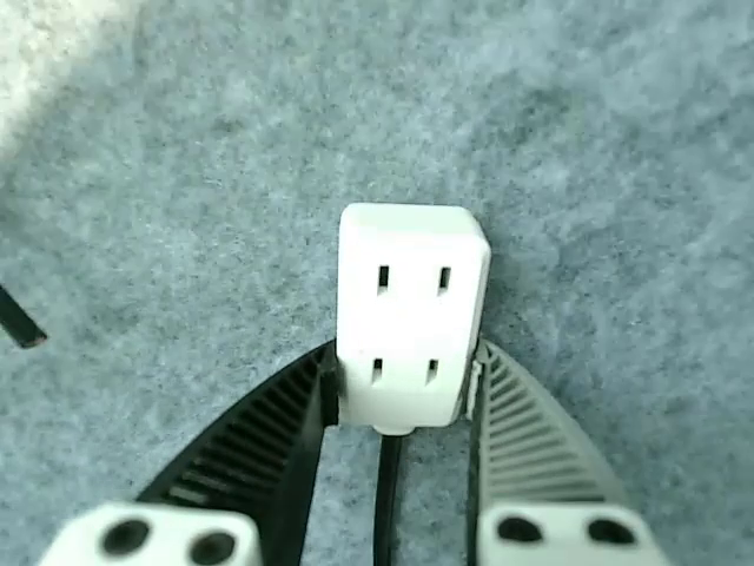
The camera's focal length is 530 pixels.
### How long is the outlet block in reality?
54 mm

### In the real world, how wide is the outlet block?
30 mm

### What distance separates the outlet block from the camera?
110 mm

